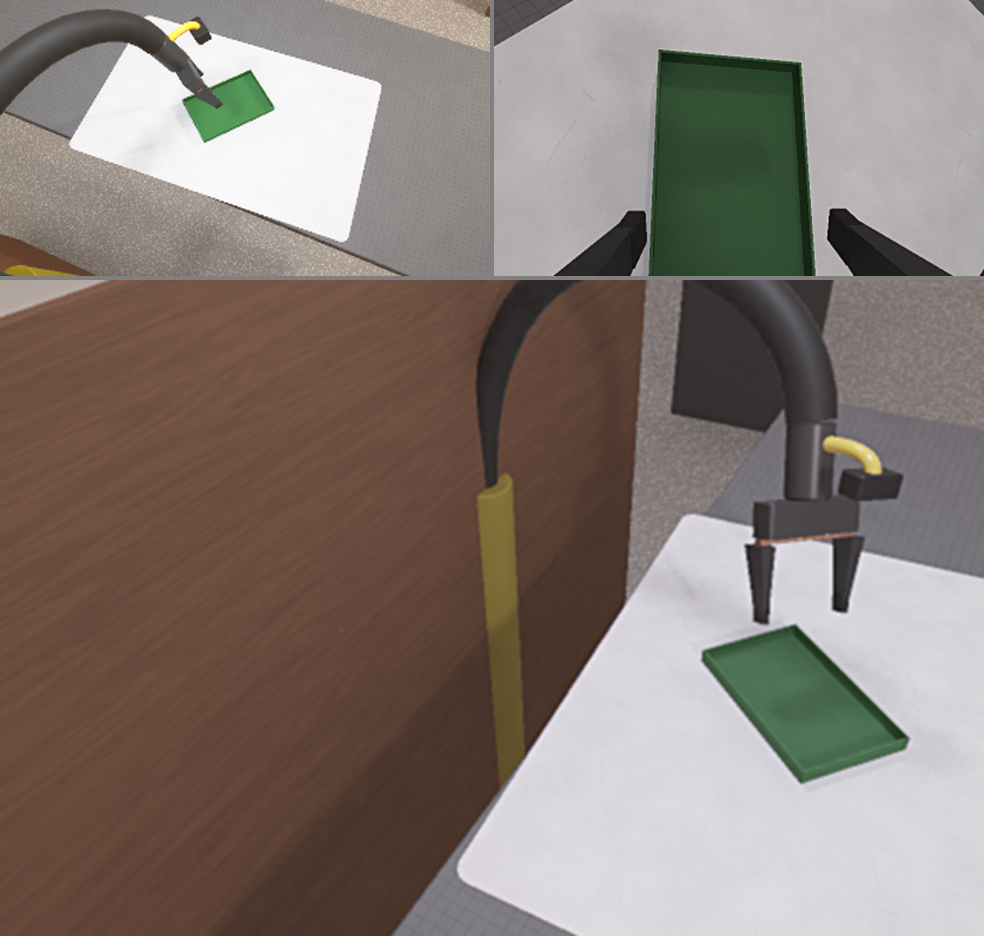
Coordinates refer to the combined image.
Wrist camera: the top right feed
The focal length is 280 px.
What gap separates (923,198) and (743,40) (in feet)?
0.718

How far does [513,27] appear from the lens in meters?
0.213

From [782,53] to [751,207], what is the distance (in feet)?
0.470

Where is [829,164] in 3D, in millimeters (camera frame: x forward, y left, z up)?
(248, -78, -24)

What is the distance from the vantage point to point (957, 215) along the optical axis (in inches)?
10.48

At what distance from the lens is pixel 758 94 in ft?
0.803

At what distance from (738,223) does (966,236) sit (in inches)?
8.49

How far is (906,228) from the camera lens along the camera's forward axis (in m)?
0.251

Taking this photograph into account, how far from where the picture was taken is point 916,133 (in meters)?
0.277

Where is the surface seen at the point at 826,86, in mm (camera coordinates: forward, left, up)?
(266, -80, 47)

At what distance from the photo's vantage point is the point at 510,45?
0.208 meters

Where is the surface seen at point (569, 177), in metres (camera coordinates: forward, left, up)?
(0.196, 0.125, -0.029)

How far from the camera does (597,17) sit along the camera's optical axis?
23.0 cm

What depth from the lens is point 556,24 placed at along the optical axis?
0.724 feet

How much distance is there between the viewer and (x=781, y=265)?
0.214 metres

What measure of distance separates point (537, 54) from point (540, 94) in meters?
0.033
